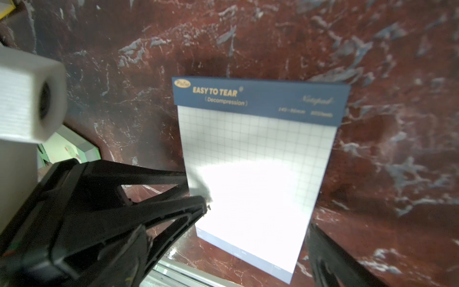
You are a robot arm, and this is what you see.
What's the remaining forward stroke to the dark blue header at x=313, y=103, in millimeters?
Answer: ~9 millimetres.
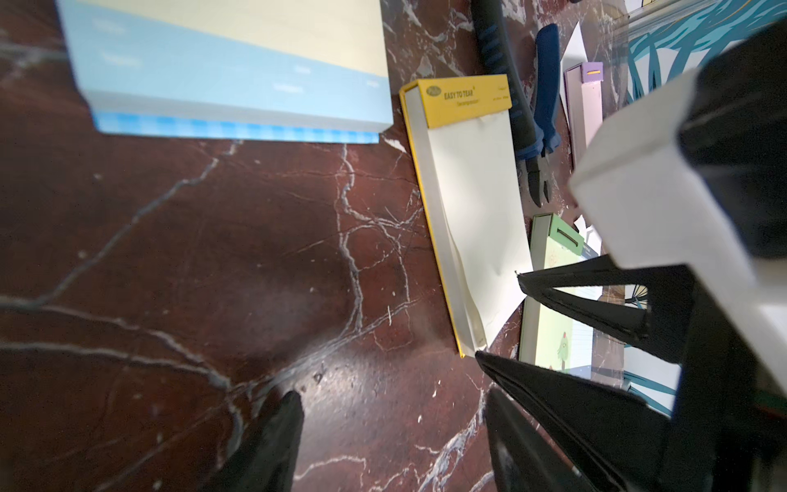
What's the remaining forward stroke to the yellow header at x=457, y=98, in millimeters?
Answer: ~98 millimetres.
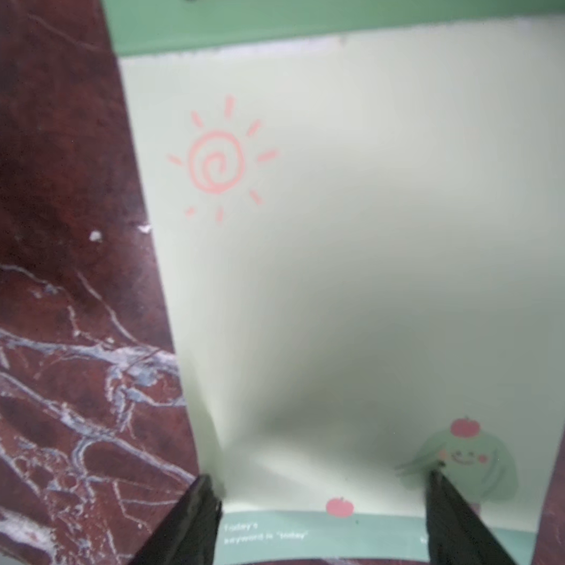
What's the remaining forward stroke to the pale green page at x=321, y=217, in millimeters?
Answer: ~7 millimetres.
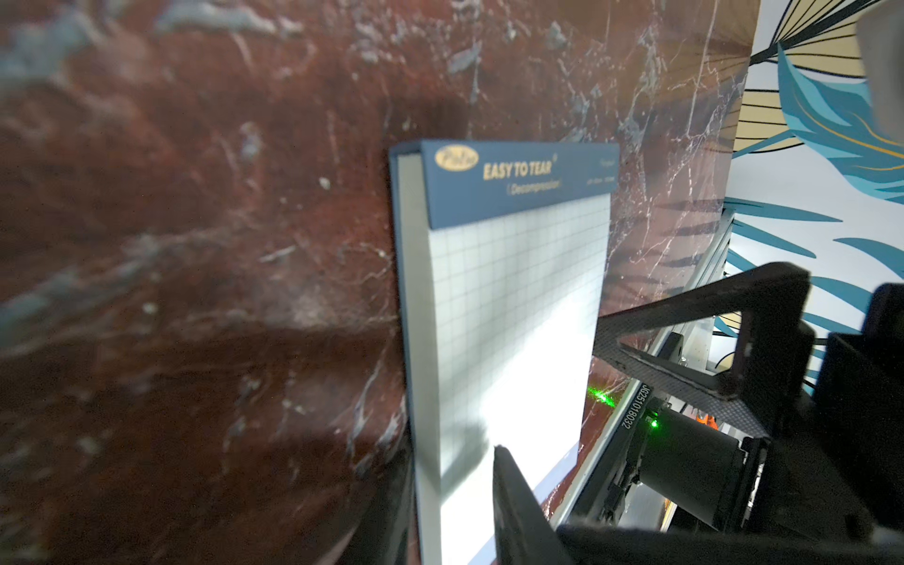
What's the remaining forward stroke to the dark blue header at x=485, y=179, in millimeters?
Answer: ~12 millimetres.
